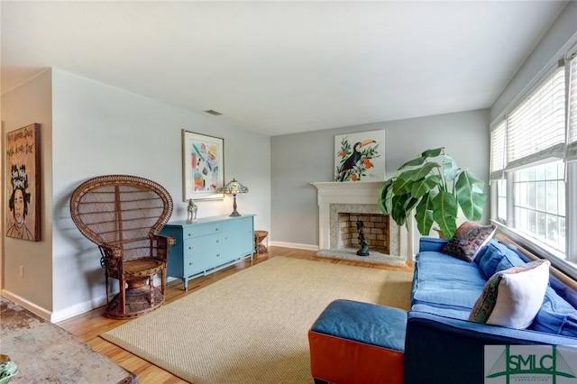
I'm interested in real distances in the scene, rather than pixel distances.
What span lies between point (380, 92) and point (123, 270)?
11.1 ft

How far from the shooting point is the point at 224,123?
15.1 ft

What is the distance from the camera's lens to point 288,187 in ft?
18.6

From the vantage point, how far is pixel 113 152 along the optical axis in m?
3.00

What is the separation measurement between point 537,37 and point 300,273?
3.45m

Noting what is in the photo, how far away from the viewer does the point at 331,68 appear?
258 centimetres

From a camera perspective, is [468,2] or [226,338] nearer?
[468,2]

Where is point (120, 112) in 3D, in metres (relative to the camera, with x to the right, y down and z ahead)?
(-1.93, -0.92, 3.08)

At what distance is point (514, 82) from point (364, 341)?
3.13 metres

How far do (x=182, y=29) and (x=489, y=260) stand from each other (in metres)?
3.13

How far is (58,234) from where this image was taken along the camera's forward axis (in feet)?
8.48

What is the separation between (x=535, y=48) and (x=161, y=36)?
3006 mm

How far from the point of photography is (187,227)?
326 cm

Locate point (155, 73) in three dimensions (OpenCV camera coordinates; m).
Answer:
(-1.31, -1.17, 2.64)

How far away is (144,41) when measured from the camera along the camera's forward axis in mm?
2055

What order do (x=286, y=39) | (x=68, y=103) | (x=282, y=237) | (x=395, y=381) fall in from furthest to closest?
(x=282, y=237), (x=68, y=103), (x=286, y=39), (x=395, y=381)

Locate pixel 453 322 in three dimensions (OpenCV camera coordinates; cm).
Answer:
(73, 58, 119)

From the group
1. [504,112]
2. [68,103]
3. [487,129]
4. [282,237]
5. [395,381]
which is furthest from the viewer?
[282,237]

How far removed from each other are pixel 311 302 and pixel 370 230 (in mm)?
2783

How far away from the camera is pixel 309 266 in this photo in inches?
166

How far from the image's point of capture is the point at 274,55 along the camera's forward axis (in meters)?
2.31

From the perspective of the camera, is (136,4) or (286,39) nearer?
(136,4)
